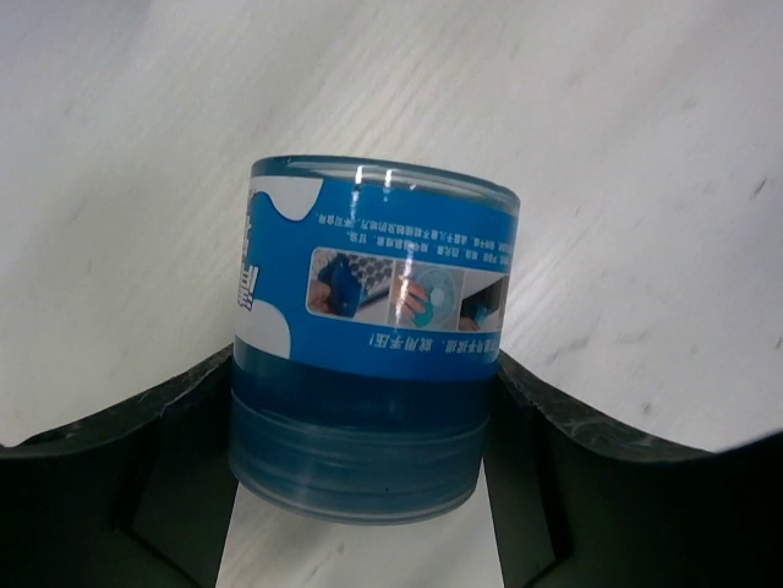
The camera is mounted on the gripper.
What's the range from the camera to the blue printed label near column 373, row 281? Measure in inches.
3.4

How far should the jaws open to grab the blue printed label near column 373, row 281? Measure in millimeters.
34

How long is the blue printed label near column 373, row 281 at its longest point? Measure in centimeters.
5.6

